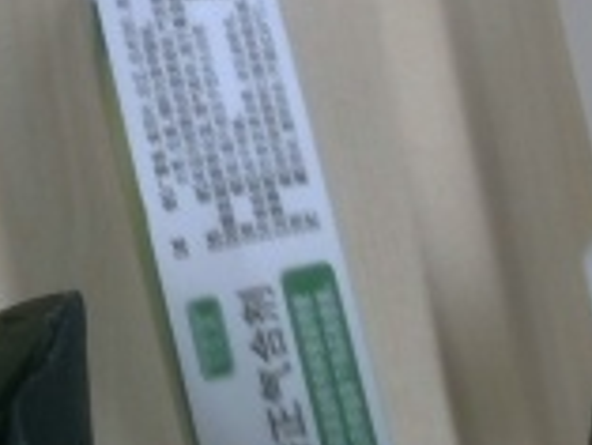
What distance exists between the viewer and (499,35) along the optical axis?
0.235 metres

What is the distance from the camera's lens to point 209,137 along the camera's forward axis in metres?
0.135

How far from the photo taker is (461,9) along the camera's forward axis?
9.24 inches

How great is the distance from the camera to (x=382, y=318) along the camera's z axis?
0.215 metres

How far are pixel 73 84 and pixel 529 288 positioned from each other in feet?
0.435

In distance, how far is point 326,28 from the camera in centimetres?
22.8

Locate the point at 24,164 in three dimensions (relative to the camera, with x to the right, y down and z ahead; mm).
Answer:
(-70, -15, 210)

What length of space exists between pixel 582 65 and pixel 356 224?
0.077 m

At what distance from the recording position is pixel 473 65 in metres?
0.232

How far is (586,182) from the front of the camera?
231mm

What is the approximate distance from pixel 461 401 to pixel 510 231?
0.157 feet

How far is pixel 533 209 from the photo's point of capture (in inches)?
8.95

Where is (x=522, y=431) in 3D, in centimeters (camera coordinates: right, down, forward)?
(6.0, 5.6, 21.5)

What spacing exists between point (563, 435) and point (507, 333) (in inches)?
1.22

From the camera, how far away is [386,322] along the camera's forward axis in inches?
8.47

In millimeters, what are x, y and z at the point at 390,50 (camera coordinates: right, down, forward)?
(25, -46, 230)
